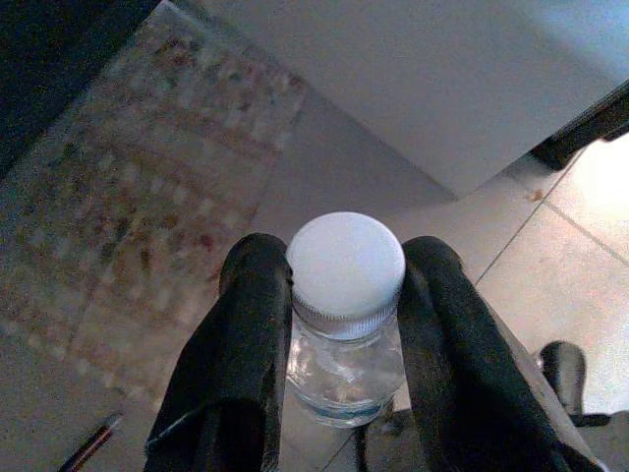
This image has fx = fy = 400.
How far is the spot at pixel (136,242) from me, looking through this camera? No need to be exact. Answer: Somewhere near 70 cm.
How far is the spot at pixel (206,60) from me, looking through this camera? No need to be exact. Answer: Somewhere near 73 cm.
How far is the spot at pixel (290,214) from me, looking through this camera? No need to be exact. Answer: Somewhere near 68 cm.
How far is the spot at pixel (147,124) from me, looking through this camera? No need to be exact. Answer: Somewhere near 72 cm.
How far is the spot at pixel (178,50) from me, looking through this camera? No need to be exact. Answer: Somewhere near 74 cm.
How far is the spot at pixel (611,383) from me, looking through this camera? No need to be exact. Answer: Somewhere near 61 cm.
